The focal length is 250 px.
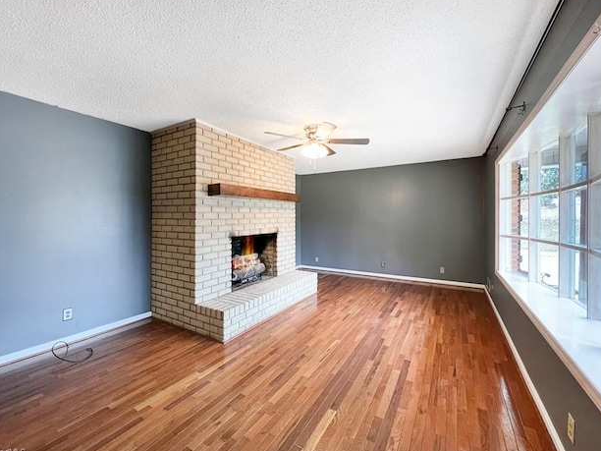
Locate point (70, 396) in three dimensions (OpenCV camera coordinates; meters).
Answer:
(-1.74, 1.29, 1.88)

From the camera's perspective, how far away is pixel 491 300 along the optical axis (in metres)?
3.97

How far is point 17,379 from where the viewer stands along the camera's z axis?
2067 mm

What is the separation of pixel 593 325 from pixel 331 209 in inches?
193

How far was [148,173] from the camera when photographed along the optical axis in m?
3.35

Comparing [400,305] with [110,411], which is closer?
[110,411]

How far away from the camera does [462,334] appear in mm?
2942

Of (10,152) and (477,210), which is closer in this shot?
(10,152)

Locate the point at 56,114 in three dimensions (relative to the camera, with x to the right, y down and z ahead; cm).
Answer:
(-254, -115, 254)

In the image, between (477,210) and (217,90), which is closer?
(217,90)

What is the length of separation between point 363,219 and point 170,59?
488cm

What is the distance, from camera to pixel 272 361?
7.82ft

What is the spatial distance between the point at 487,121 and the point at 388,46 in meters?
2.10

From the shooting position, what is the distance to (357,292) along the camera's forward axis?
460cm

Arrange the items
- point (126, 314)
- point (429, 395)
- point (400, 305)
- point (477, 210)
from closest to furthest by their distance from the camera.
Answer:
point (429, 395)
point (126, 314)
point (400, 305)
point (477, 210)

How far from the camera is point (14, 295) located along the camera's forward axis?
230cm

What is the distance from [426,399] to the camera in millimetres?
1902

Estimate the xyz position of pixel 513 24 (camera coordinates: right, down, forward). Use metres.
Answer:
(1.24, -1.18, 1.49)

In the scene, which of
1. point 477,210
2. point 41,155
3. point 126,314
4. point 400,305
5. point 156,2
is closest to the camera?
point 156,2

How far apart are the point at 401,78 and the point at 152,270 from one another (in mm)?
3616

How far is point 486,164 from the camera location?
14.6ft

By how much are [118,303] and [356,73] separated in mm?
3621

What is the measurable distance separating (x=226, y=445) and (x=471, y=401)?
1.73 metres
